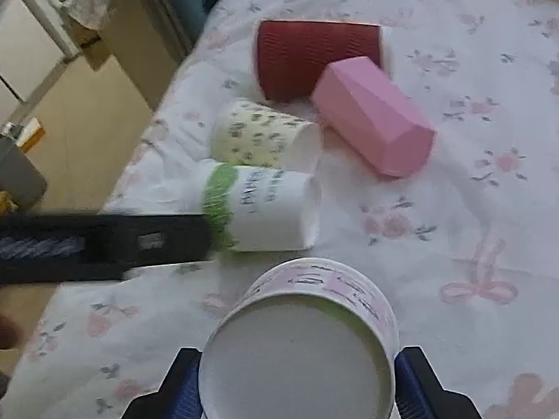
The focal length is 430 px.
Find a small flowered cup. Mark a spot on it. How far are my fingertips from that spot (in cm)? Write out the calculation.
Where the fingertips would meet: at (303, 366), depth ≈ 12.9 cm
Small flowered cup: at (262, 135), depth ≈ 30.9 cm
Forward = object depth − fingertip depth = 30.9 − 12.9 = 18.0 cm
Right of the fingertips ≈ -2.8 cm
Down from the fingertips ≈ -12.1 cm
Straight-line distance = √(forward² + right² + down²) = √(18.0² + (-2.8)² + (-12.1)²) = 21.9 cm
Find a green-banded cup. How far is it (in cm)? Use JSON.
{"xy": [262, 208], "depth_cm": 26.9}
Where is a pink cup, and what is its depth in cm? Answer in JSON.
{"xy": [373, 118], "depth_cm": 29.6}
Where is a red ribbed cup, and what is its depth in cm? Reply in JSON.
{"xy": [314, 59], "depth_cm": 35.5}
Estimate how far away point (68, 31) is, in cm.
89.4
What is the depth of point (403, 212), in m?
0.300
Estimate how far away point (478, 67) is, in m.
0.369
